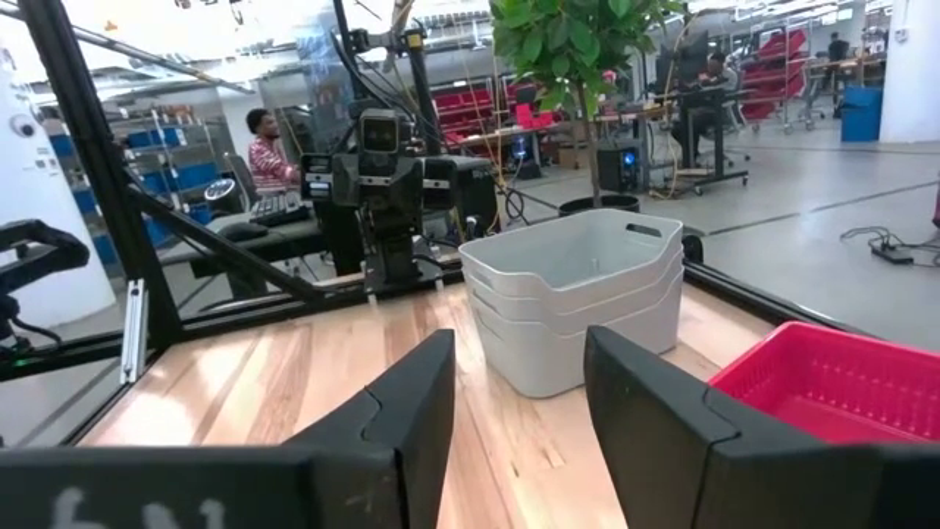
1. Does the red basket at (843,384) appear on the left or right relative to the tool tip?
right
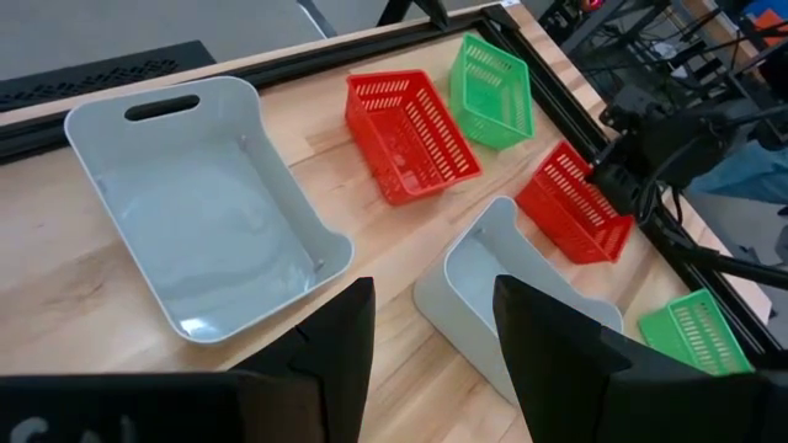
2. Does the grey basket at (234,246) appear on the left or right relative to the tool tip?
left
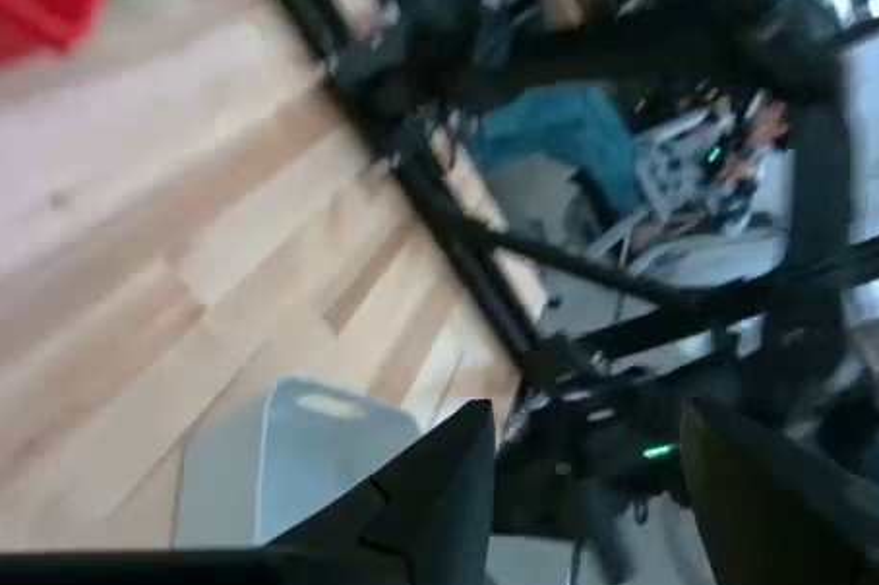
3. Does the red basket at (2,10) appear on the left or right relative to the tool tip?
left
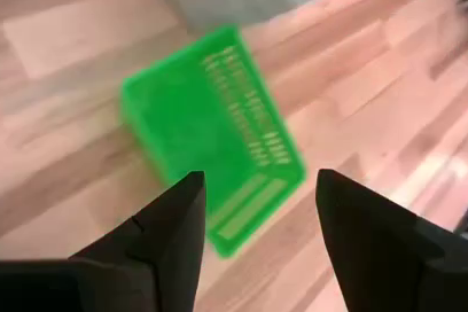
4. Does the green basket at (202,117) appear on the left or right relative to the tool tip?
left
